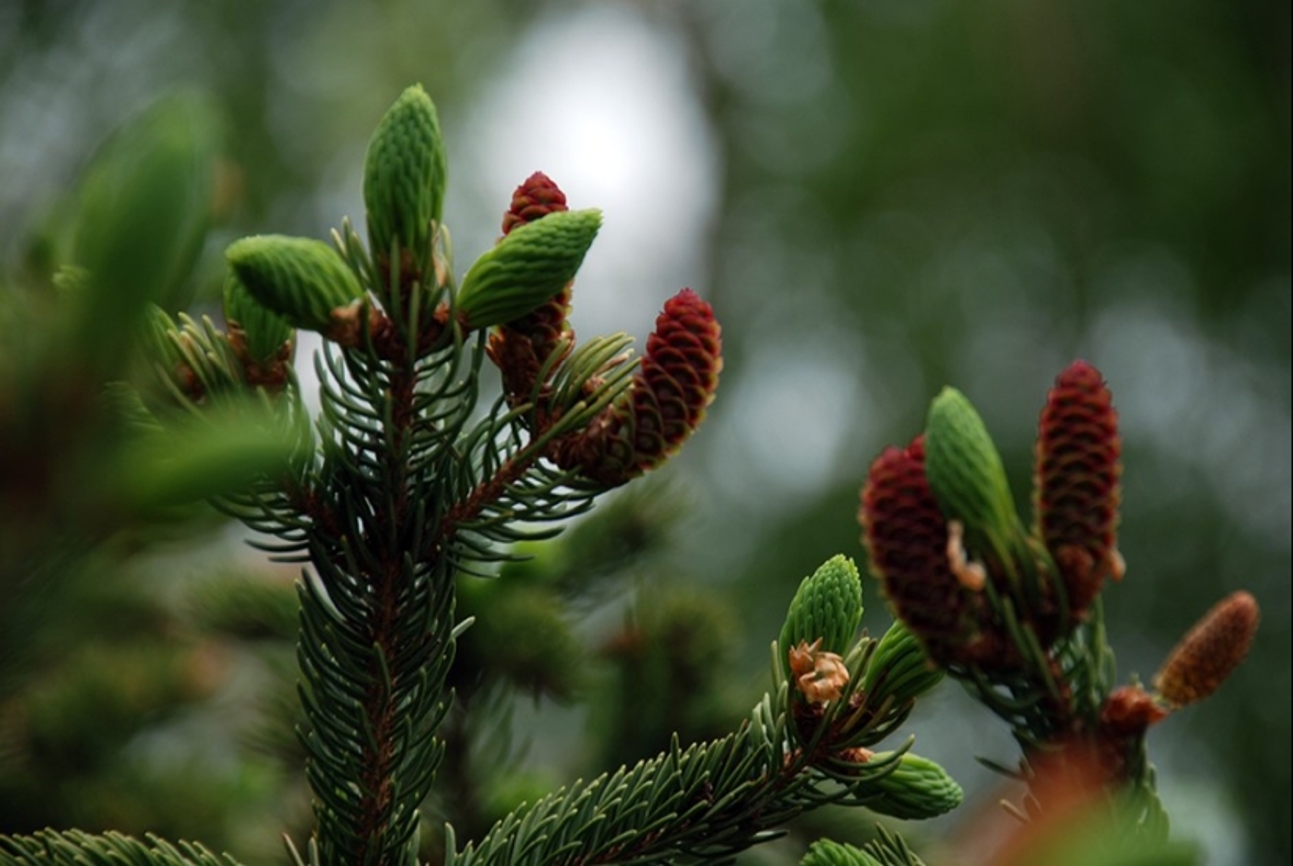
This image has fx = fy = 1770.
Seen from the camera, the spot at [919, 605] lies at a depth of 28 centimetres.
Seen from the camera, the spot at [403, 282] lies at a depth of 31 centimetres.
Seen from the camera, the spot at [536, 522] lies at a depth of 34 centimetres.
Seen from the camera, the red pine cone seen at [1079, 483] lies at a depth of 29 centimetres.
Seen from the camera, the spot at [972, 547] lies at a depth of 28 centimetres.
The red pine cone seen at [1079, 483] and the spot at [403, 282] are 12 centimetres apart.
